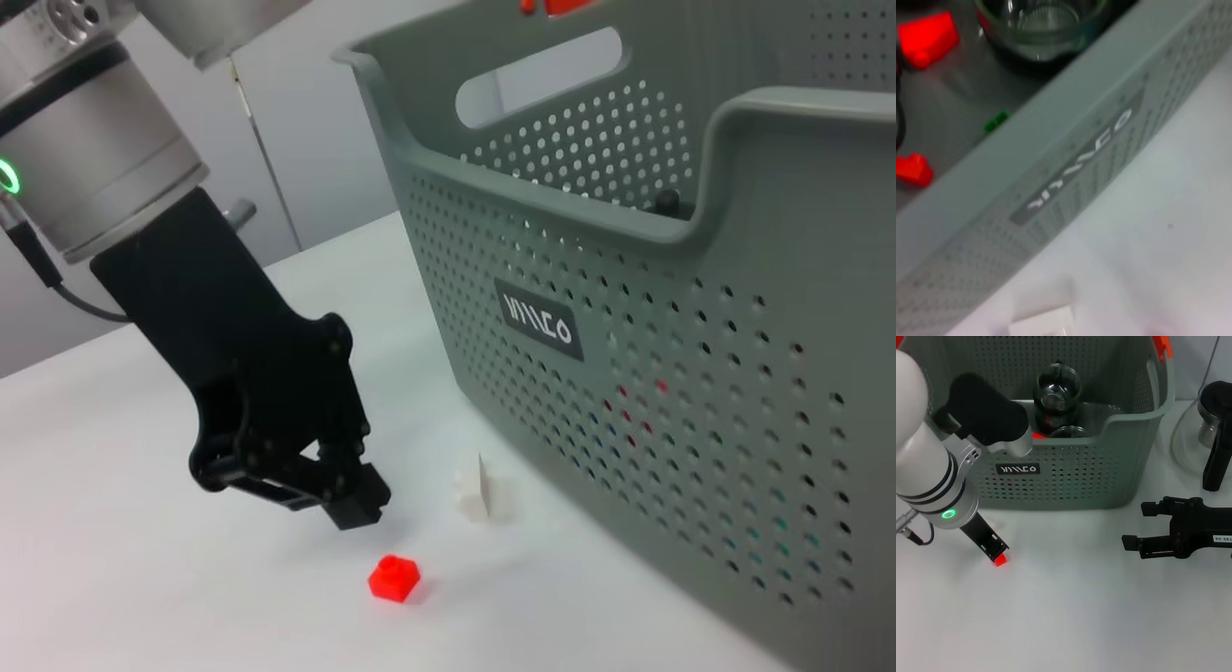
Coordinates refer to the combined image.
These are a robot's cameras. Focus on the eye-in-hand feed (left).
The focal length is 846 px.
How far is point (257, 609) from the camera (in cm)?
36.8
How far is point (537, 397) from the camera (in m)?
0.344
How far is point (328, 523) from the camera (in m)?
0.408
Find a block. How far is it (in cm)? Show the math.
Pixel: (392, 578)
Edges: (381, 598), (406, 558)
Size in the image = √((406 - 381)² + (598 - 558)²) = 47 px
Actual size ≈ 1.9 cm
Depth = focal length · actual size / size in the image = 846 · 1.9 / 47 = 34.2 cm
